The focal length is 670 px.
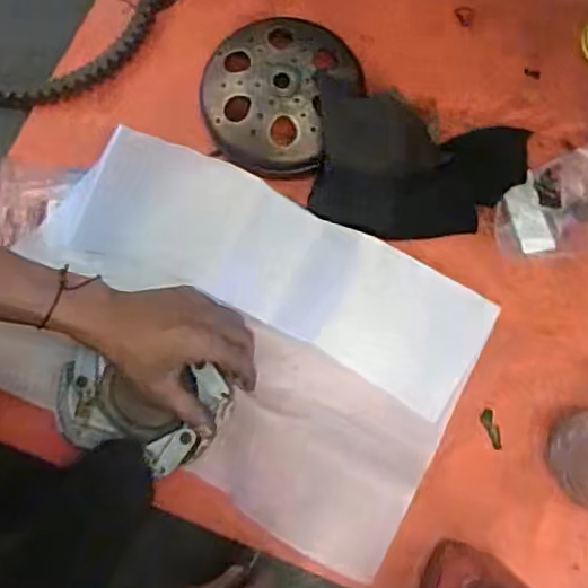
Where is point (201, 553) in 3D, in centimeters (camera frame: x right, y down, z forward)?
(-7.5, 21.5, 60.7)

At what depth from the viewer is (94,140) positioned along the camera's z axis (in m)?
0.658

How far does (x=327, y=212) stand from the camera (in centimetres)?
61.2

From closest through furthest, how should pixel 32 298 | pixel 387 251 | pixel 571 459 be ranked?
pixel 32 298 → pixel 571 459 → pixel 387 251

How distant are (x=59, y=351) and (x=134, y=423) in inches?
3.88

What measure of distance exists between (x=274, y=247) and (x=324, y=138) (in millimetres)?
110

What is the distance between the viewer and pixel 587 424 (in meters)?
0.535

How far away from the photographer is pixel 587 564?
570mm

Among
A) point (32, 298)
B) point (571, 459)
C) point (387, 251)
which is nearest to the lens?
point (32, 298)

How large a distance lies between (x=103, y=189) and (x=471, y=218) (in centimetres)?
33.8

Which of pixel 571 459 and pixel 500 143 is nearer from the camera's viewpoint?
pixel 571 459

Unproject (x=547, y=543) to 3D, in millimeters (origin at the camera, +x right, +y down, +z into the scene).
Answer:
(216, 209, 579)

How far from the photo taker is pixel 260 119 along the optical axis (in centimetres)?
60.0

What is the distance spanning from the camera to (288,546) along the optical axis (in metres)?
0.570

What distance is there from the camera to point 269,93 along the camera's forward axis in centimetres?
60.3

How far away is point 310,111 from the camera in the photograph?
596 mm

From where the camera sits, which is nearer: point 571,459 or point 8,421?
point 571,459

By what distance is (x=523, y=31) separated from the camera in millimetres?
650

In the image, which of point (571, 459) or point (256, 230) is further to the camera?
point (256, 230)

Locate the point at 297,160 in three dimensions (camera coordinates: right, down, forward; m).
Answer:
(0.003, -0.123, 0.609)

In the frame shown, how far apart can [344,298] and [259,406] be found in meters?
0.119

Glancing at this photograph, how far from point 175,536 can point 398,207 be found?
1.132 ft

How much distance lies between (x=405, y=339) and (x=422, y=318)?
23 millimetres
